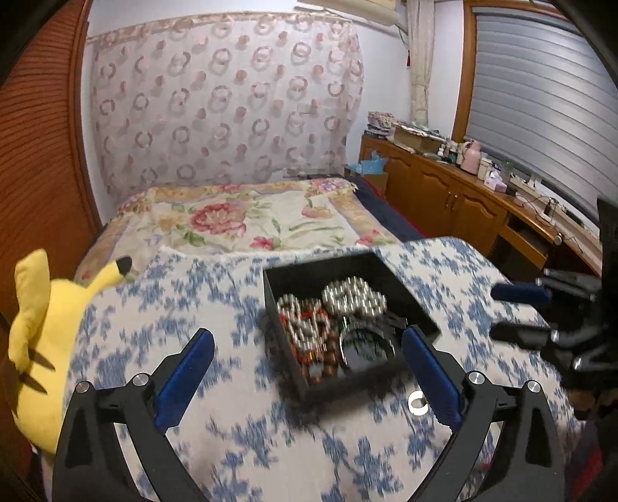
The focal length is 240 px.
Operator: What's the difference between how far the floral blanket at <240, 220> is and how far the blue-and-white patterned cloth at <193, 294> is from the camera (millimeters)?
Robot: 704 mm
Operator: Could you tell me how far apart the wooden cabinet at <444, 185> and the floral blanket at <240, 220> really are (millimeters)?
Robot: 1273 mm
Operator: What depth does the camera see the open black box at <294, 278> at (millimeters)?
Robot: 247 mm
Operator: Say the depth of the spot at <363, 462>. Report lengths in millimeters.
Robot: 137 mm
Operator: Camera-to-wooden cabinet at <444, 185> range (millimeters)?
Robot: 1315 mm
Operator: From the camera, how far is the spot at <131, 231> (millimeters)?
Robot: 782 mm
Operator: how far away is the spot at <486, 362> from the camera in this shot
Report lengths in millimeters.
Robot: 209 mm
